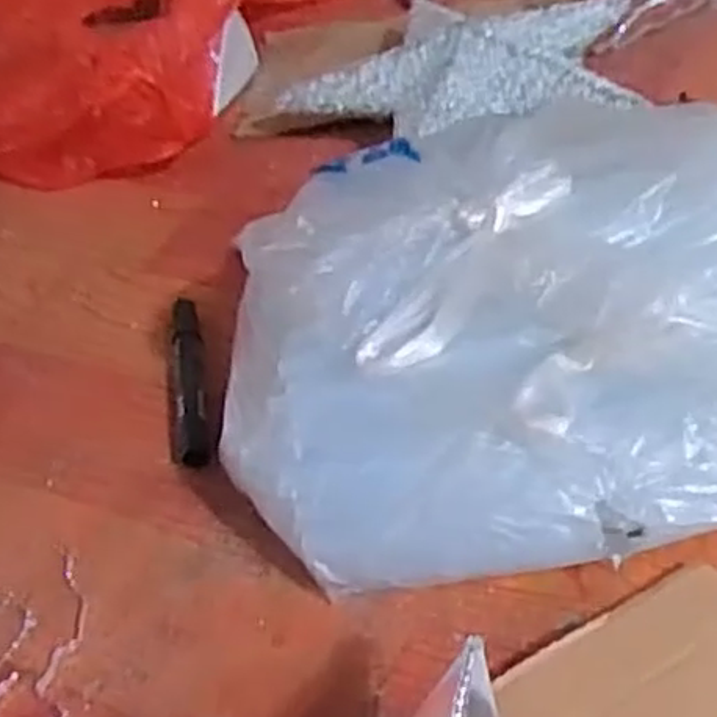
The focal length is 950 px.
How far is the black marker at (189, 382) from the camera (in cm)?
51.8
